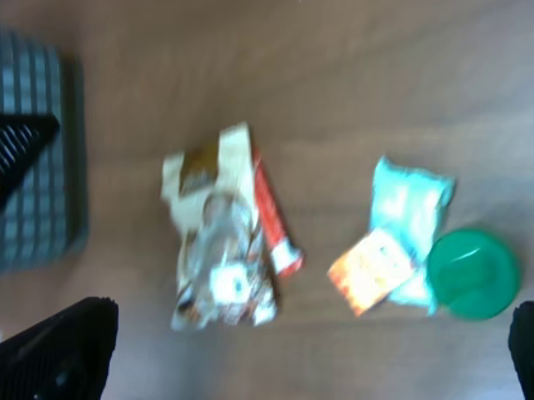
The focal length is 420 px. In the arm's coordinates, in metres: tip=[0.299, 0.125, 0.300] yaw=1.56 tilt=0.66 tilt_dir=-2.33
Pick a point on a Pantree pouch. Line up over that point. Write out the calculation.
Pantree pouch: at (413, 191)
Spot straight below the gripper: (489, 209)
Gap right in the image ≈ -0.062 m
Gap up in the image ≈ 0.015 m
Image right, in the arm's axes = (cos(yaw), sin(yaw)) = (cos(1.56), sin(1.56)) = (0.011, 1.000)
Image up, in the arm's axes = (-sin(yaw), cos(yaw)) = (-1.000, 0.011)
Move = gap right × image right + gap up × image up = -0.062 × (0.011, 1.000) + 0.015 × (-1.000, 0.011) = (-0.016, -0.062) m
Goal = tip + move = (0.299, 0.125) + (-0.016, -0.062) = (0.283, 0.063) m
Distance to move = √((-0.016)² + (-0.062)²) = 0.064 m
Lined up before the move (within 0.02 m)? 0.064 ≥ 0.02, so no
